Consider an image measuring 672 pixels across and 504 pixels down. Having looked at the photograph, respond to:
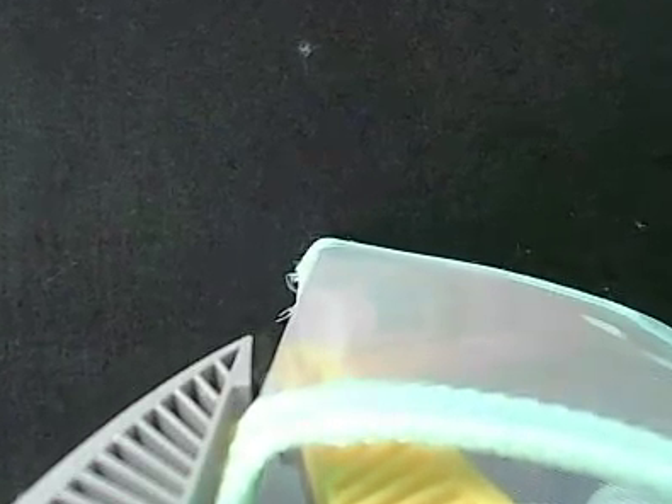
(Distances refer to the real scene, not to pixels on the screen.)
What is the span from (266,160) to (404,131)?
0.046 metres

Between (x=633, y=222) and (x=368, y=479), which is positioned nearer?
(x=368, y=479)

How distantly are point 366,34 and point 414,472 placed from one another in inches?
7.39

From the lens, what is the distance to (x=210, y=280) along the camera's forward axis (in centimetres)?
25.1

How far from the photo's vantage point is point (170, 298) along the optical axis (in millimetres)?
250

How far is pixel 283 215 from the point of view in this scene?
9.94 inches

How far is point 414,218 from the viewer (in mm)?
253

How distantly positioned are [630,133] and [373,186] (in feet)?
0.280

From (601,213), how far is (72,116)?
0.177m

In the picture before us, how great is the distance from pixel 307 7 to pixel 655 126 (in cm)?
12.1

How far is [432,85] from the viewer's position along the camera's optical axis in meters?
0.257

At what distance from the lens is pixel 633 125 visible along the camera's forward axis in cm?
25.7

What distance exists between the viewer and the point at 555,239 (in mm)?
253

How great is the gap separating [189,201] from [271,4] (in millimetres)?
72

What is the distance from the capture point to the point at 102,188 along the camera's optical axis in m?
0.253

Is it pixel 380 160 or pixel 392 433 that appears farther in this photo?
pixel 380 160

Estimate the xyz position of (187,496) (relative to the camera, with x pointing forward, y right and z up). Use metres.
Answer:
(0.095, -0.018, -0.030)

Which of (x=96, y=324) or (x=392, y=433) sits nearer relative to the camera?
(x=392, y=433)

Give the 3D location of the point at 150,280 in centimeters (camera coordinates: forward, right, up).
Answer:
(25.0, -6.0, -0.9)

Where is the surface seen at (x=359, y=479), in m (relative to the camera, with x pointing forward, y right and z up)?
(0.098, 0.003, -0.029)

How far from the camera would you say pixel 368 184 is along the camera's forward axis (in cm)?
25.4
